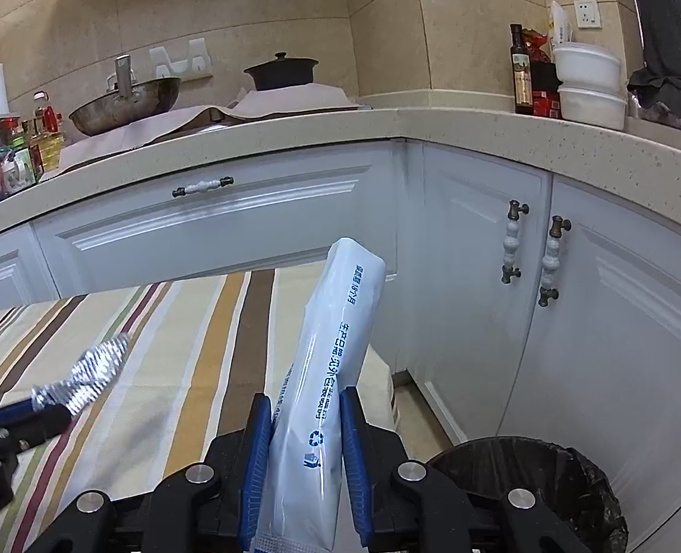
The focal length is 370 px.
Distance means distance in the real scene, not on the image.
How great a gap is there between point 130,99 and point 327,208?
53.2 cm

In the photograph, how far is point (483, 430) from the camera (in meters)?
0.633

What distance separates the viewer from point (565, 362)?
15.92 inches

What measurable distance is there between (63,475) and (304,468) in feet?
0.697

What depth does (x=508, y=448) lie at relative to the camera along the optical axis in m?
0.374

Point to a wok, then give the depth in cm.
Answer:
(123, 105), 67.4 cm

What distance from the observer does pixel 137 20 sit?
2.795ft

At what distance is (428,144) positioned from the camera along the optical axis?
2.118 feet

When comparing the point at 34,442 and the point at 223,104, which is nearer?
the point at 34,442

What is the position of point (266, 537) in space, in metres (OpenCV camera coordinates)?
(-0.020, 0.075, 0.084)

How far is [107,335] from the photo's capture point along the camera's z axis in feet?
1.102

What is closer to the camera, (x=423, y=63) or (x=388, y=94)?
(x=423, y=63)

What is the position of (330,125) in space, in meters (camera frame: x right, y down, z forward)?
(-0.014, -0.289, 0.657)

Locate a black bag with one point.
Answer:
(554, 485)

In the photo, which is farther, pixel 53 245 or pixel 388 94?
pixel 388 94

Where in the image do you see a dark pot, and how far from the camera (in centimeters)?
(279, 72), 82.3 centimeters

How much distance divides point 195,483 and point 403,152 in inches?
29.72

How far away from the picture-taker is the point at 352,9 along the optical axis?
1.009m

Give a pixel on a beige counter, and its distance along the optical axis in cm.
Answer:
[299,135], 64.8 cm

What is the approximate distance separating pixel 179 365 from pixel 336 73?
3.836 ft

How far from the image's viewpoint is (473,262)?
0.592 m
